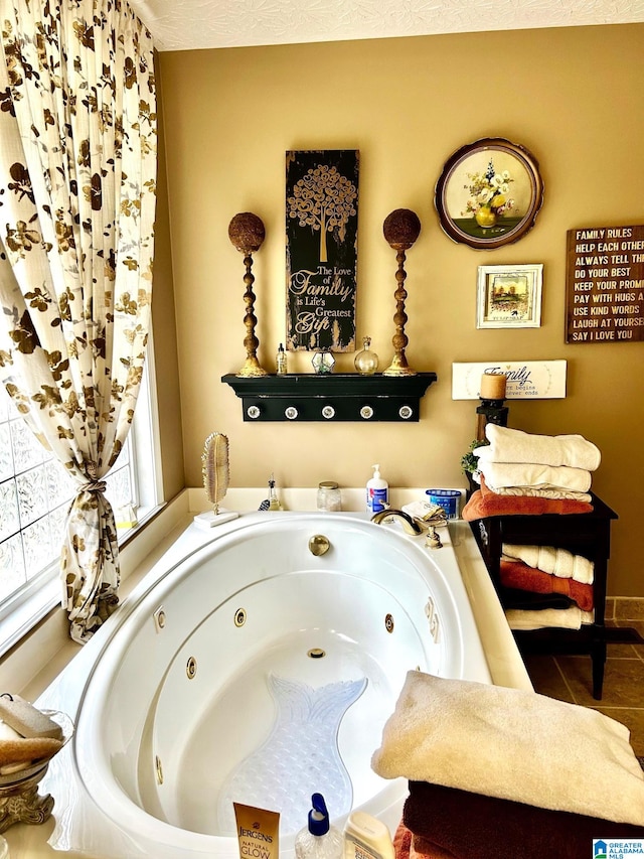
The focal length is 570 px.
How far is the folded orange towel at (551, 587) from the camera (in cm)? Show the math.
Edges: (499, 570), (593, 598)
Physical size ≈ 35.5 cm
Size in pixels = √((593 − 499)² + (598 − 570)²) = 98 px
Depth = focal length × physical size ÷ size in pixels = 570 × 35.5 ÷ 98 = 206.5 cm
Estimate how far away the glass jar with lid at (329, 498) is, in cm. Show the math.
Edges: (329, 481), (329, 512)
Physical size ≈ 14.0 cm
Size in pixels = 512 − 481 = 31 px
Depth = focal length × physical size ÷ size in pixels = 570 × 14.0 ÷ 31 = 257.4 cm
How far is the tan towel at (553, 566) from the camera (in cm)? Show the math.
Edges: (503, 545), (593, 575)
Physical size ≈ 34.7 cm
Size in pixels = √((593 − 503)² + (575 − 545)²) = 95 px
Depth = focal length × physical size ÷ size in pixels = 570 × 34.7 ÷ 95 = 208.2 cm
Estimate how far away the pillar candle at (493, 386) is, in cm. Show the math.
Edges: (492, 373), (492, 400)
Physical size ≈ 11.3 cm
Size in pixels = 400 − 373 = 27 px
Depth = focal length × physical size ÷ size in pixels = 570 × 11.3 ÷ 27 = 238.6 cm
